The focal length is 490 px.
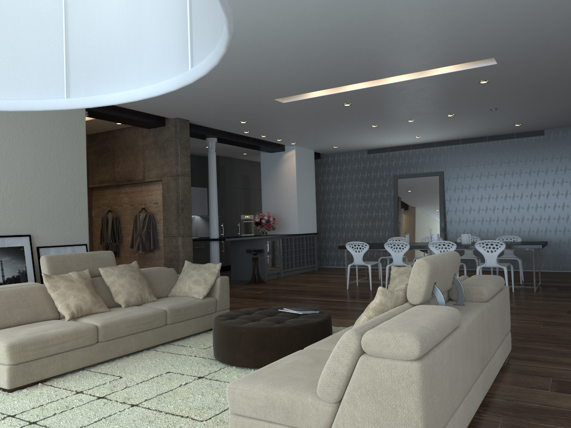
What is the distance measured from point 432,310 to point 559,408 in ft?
4.01

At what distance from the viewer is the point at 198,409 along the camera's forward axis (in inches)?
122

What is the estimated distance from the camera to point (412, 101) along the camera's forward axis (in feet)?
24.9

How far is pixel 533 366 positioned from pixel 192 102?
552cm

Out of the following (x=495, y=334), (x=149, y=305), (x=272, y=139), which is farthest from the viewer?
(x=272, y=139)

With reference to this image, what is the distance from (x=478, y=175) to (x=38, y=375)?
990 cm

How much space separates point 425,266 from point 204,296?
317 cm

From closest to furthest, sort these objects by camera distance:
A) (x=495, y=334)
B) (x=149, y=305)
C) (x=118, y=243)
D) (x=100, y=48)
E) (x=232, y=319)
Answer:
(x=100, y=48) < (x=495, y=334) < (x=232, y=319) < (x=149, y=305) < (x=118, y=243)

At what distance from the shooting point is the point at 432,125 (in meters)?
9.63

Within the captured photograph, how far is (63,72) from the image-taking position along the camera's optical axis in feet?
2.69

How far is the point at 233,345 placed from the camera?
396 centimetres

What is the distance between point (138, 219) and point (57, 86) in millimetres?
8197

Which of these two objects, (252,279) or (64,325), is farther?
(252,279)

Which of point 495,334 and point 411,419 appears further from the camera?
point 495,334

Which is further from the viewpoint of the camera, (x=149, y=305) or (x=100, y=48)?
(x=149, y=305)

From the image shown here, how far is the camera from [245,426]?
2.42 metres

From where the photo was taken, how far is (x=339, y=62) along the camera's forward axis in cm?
565

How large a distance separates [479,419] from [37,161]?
5.59 m

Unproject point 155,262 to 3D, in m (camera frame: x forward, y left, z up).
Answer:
(8.63, 2.27, -0.85)

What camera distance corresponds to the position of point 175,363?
4173 millimetres

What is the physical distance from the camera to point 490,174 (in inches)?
433

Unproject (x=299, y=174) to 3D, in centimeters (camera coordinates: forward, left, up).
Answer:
(1164, -32, 94)

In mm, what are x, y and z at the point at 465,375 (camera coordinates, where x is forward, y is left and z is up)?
(2609, -949, -852)
